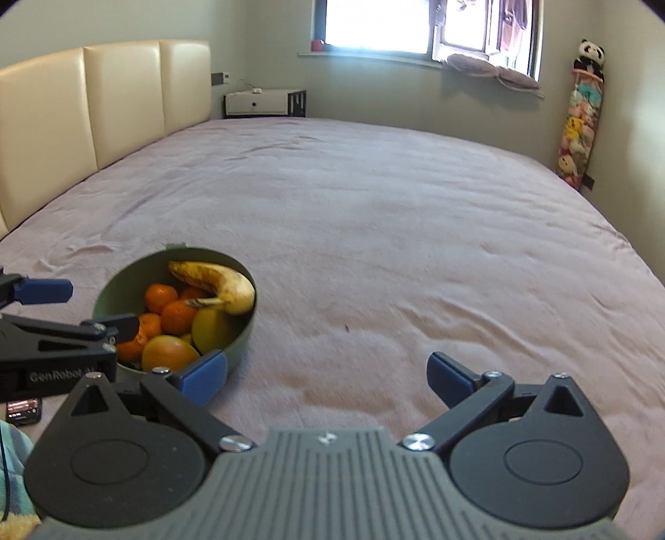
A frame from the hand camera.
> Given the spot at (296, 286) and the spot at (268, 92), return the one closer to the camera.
The spot at (296, 286), I think.
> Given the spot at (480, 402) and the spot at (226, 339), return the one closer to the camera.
The spot at (480, 402), I think.
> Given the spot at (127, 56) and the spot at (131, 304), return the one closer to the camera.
The spot at (131, 304), I think.
